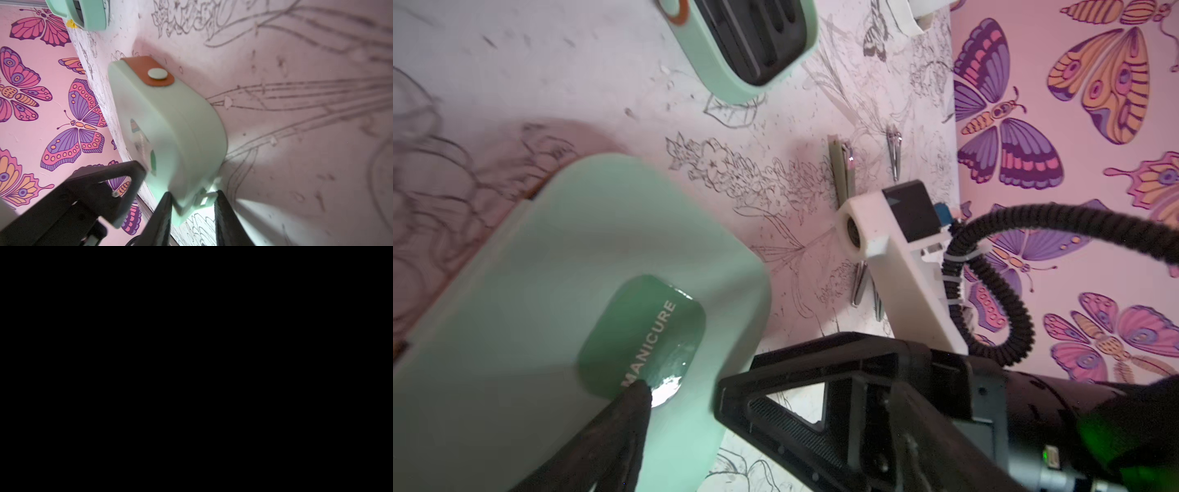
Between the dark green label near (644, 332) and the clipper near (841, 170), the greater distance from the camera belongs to the clipper.
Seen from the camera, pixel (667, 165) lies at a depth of 5 in.
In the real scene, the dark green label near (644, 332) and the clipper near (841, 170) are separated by 7 in, point to point.
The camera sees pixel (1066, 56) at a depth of 18 in.
